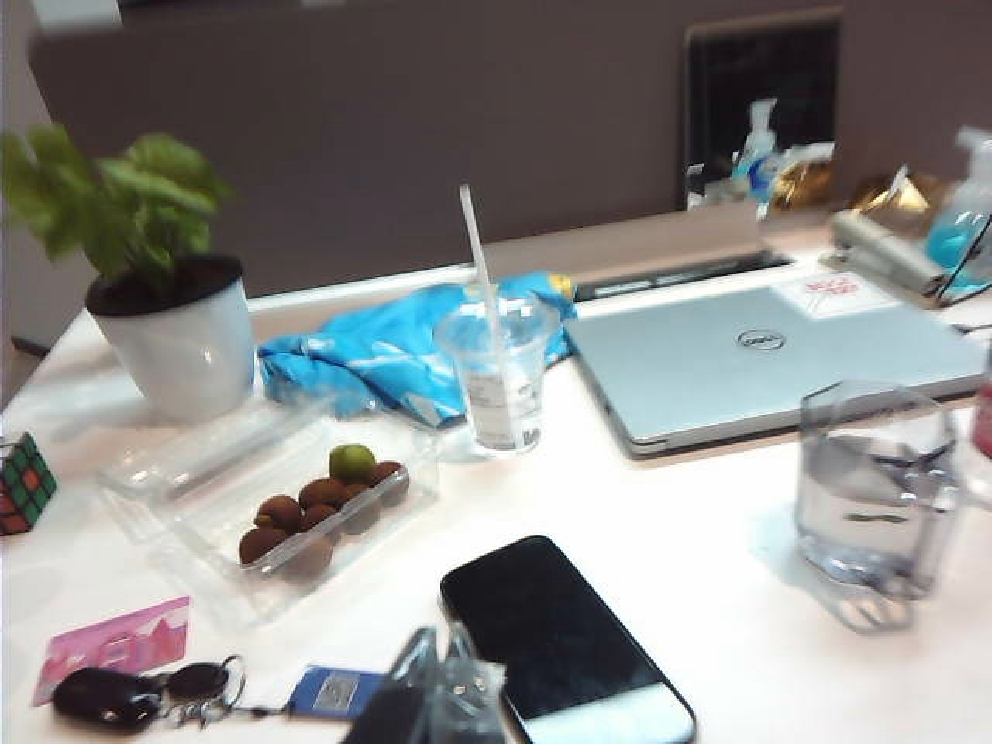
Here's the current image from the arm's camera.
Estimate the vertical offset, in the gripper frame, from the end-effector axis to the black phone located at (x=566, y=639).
245 mm down.
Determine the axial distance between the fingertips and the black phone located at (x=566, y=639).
211 mm.
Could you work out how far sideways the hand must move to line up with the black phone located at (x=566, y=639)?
39 mm to the right.
